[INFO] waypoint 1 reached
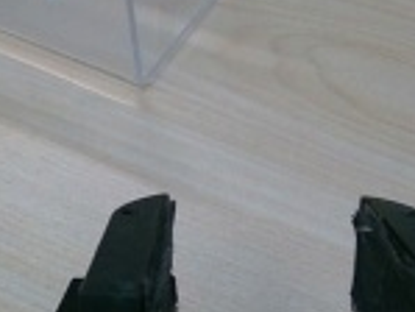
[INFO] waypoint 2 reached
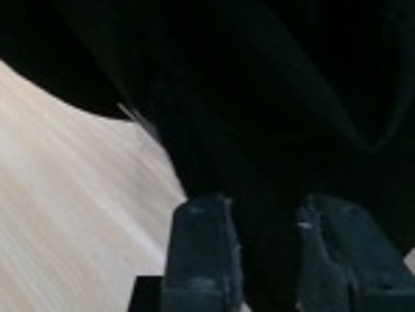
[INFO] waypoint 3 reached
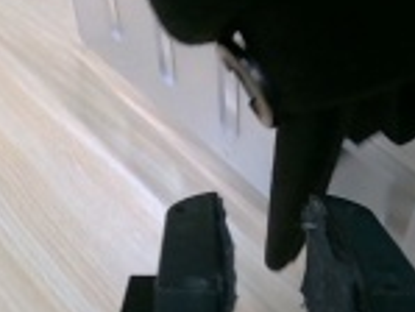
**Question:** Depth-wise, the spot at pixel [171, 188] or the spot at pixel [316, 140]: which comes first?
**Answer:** The spot at pixel [316, 140]

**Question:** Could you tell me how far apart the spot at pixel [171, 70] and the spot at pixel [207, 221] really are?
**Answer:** 6.7 in

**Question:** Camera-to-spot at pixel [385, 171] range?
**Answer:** 10.1 in

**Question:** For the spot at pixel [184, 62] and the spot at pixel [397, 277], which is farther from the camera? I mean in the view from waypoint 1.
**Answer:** The spot at pixel [184, 62]

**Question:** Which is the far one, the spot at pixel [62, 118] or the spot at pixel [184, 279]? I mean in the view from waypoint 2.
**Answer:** The spot at pixel [62, 118]

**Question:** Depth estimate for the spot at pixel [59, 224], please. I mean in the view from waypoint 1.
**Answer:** 7.0 in

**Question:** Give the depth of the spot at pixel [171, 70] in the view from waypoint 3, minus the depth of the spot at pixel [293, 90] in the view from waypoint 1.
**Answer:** 1.9 in

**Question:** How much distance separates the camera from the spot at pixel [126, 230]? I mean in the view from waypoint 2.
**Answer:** 11.2 in

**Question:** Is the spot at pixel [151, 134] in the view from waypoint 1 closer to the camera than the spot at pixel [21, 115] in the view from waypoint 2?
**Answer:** Yes

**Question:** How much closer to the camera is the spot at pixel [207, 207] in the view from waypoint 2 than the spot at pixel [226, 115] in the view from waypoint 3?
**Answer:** 5.3 in

